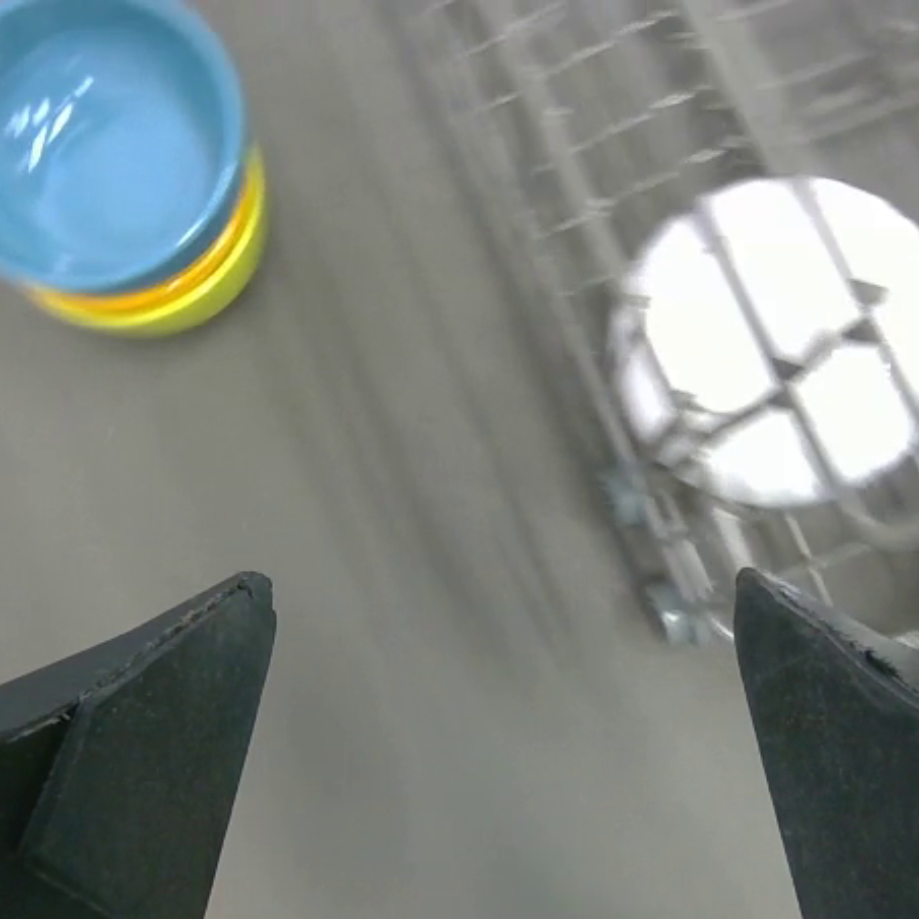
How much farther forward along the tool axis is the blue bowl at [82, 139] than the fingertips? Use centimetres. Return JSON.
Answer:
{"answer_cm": 23}
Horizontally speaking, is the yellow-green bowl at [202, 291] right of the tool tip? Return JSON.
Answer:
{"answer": false}
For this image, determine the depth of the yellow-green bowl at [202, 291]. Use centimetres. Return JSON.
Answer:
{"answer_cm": 32}
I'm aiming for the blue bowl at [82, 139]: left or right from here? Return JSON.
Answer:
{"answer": "left"}
